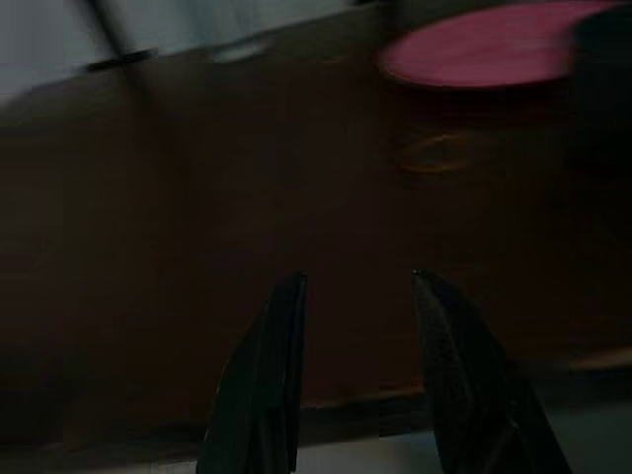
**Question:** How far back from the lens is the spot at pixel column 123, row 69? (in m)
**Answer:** 0.692 m

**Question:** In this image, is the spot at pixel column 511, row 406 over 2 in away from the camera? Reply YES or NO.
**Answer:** YES

